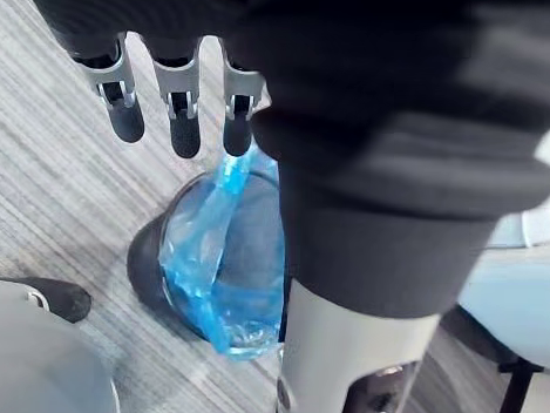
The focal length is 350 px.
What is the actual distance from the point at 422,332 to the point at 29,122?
0.623 meters

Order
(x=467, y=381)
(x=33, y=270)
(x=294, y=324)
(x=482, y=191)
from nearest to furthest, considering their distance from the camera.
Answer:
(x=482, y=191) → (x=294, y=324) → (x=33, y=270) → (x=467, y=381)

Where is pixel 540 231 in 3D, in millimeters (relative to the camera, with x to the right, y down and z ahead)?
(443, 42, 622)

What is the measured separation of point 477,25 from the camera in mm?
45

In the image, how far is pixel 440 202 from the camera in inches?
2.23

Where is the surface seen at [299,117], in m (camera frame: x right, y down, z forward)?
(0.004, -0.015, 0.061)

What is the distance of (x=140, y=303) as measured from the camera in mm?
576

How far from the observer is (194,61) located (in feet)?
0.417

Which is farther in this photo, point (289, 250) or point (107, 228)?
point (107, 228)

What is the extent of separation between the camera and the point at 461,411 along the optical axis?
37.80 inches

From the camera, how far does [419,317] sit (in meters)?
0.073

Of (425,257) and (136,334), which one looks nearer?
(425,257)

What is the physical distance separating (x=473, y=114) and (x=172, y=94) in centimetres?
12.5

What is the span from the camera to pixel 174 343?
1.963 ft

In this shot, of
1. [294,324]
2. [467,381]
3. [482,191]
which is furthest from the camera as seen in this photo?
[467,381]

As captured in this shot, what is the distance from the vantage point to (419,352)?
82mm

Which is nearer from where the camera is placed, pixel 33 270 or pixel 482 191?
pixel 482 191

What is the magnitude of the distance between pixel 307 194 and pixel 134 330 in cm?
59.3

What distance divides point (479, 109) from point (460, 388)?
1142mm

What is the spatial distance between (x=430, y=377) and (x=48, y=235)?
0.914 meters

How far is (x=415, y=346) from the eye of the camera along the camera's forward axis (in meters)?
0.079

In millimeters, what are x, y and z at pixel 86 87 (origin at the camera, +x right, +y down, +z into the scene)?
(-317, -199, 568)

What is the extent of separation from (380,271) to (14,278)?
23.05 inches
